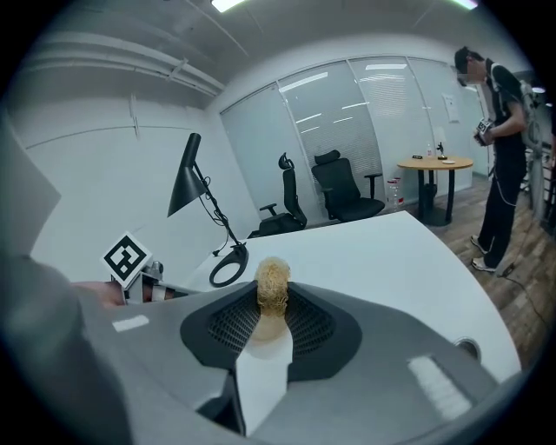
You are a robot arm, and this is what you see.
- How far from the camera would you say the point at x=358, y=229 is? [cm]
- 41 cm
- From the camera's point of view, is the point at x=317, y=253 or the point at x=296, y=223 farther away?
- The point at x=296, y=223
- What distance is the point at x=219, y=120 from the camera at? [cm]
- 184 cm
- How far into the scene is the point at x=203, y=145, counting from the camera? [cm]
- 176 cm
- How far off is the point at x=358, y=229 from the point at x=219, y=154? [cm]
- 235 cm
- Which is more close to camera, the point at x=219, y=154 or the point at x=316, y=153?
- The point at x=316, y=153
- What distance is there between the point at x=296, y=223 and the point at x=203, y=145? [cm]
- 185 cm
